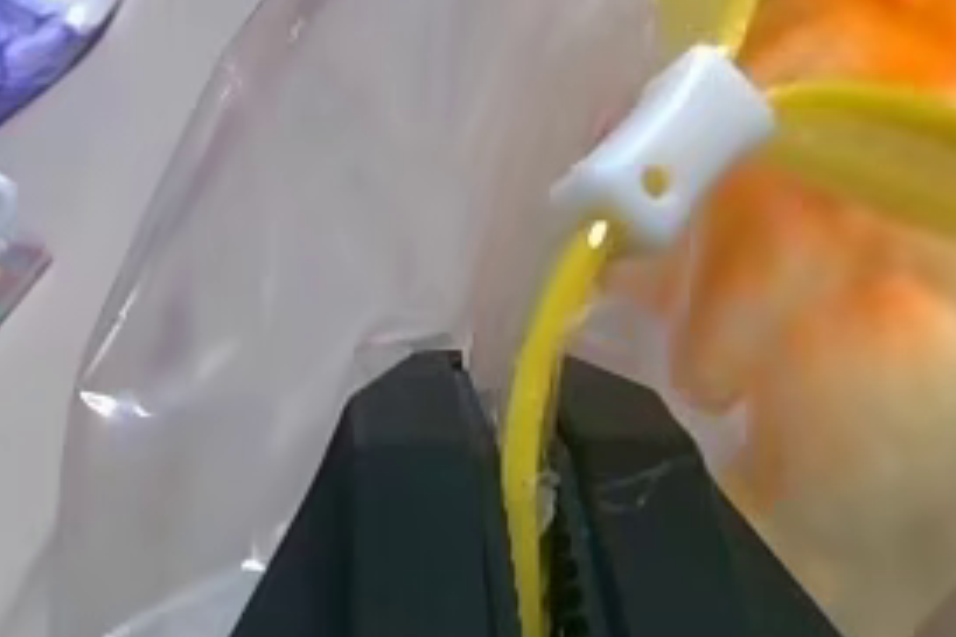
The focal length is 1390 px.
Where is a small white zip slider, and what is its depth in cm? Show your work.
Position in the image: (698, 117)
Opposite edges: (608, 219), (741, 75)
Size in pixels = √((741 - 608)² + (219 - 75)²) = 196 px
Real size ≈ 1.2 cm
Depth = focal length · real size / size in pixels = 1390 · 1.2 / 196 = 8.5 cm
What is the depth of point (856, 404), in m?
0.114
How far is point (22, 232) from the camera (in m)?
0.462
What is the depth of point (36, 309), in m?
0.414
